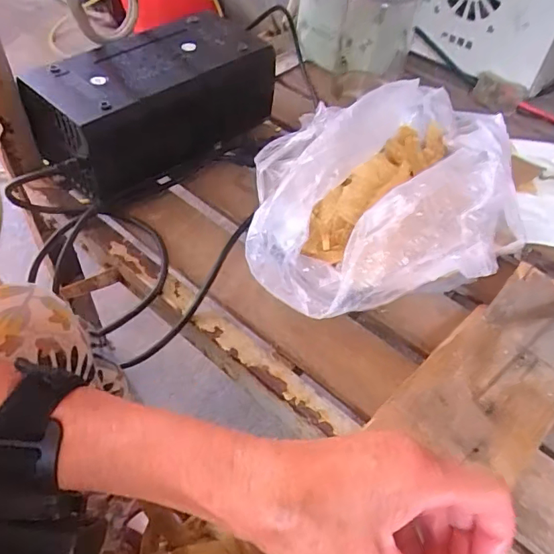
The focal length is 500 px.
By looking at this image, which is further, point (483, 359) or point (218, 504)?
point (483, 359)

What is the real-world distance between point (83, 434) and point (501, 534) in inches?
7.24

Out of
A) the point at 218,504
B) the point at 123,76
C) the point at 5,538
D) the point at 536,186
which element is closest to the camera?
the point at 218,504

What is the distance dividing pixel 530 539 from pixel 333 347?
166 millimetres

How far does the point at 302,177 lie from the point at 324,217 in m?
0.05

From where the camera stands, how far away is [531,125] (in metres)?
0.56

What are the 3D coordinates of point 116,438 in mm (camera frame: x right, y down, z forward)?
(-65, 66, 201)

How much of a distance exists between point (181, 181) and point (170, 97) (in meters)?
0.08

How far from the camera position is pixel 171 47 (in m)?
0.46

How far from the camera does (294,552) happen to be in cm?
19.1

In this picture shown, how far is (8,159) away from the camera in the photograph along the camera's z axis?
1.492ft

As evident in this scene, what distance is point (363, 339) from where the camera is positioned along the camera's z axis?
1.233 feet

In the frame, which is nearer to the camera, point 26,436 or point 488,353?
point 26,436

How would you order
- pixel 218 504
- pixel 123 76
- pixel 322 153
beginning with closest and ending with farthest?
1. pixel 218 504
2. pixel 322 153
3. pixel 123 76

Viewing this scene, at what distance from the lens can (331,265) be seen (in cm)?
38.7

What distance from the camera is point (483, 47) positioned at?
0.57m

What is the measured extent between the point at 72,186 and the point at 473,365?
1.245 feet

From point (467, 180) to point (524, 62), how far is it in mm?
280

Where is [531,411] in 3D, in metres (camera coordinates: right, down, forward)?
(0.165, 0.087, 0.322)

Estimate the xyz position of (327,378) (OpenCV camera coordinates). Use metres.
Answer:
(0.036, 0.071, 0.348)

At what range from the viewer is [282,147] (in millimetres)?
429

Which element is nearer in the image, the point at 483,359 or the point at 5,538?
the point at 5,538

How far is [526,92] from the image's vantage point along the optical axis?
1.815 feet
